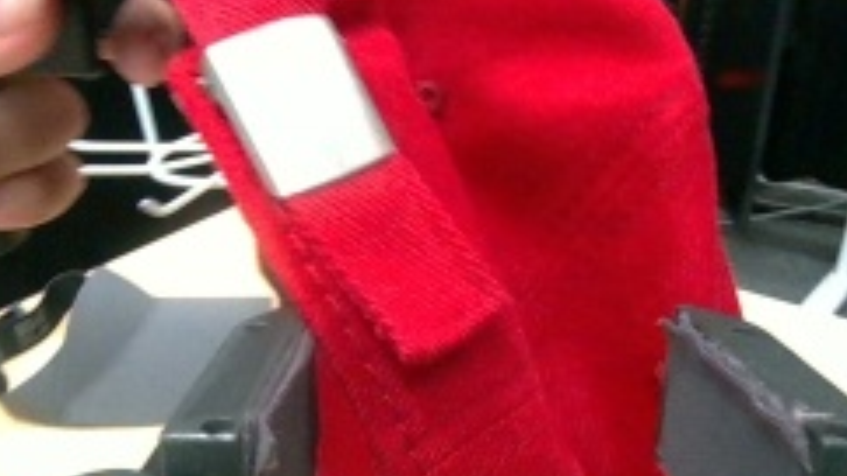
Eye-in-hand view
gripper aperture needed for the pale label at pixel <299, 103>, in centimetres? 2.1 cm
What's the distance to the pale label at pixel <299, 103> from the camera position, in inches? 4.7 in
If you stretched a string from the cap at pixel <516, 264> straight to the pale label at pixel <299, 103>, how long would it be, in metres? 0.052 m
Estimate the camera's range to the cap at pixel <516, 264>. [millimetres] 147 mm
